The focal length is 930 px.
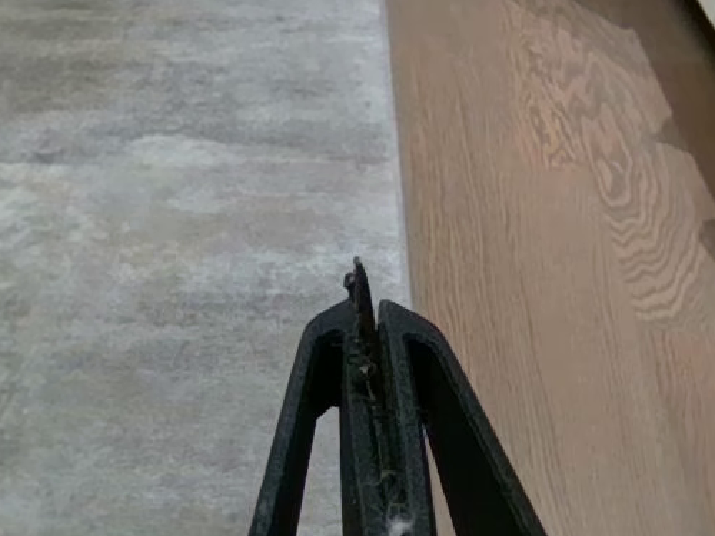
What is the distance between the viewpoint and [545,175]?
1326mm

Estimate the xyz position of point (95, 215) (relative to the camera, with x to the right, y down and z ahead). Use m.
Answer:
(-0.345, -0.067, 1.206)

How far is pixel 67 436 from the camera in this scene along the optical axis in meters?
0.937

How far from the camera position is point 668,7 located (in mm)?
1714

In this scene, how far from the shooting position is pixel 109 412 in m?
0.963

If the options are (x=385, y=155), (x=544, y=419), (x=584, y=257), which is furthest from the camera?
(x=385, y=155)

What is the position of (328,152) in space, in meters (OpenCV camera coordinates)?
(-0.045, -0.159, 1.336)

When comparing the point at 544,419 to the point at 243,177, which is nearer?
the point at 544,419

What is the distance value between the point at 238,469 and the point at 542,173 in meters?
0.650

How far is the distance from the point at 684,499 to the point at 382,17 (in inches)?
39.62

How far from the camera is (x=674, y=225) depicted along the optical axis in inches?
49.51

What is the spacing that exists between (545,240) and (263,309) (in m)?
0.382

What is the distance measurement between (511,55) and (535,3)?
189 mm

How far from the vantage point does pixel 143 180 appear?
1268 millimetres

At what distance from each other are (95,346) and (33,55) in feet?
2.186

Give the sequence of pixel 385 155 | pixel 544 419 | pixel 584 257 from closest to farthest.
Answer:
pixel 544 419, pixel 584 257, pixel 385 155

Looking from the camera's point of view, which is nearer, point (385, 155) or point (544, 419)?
point (544, 419)

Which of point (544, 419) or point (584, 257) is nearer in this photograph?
point (544, 419)

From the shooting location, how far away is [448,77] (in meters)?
1.507

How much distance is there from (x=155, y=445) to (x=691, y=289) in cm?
67.7

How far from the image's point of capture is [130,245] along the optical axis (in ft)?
3.827

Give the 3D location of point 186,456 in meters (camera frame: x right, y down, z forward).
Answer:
(-0.177, 0.195, 0.927)

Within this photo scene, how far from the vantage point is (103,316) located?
1069mm
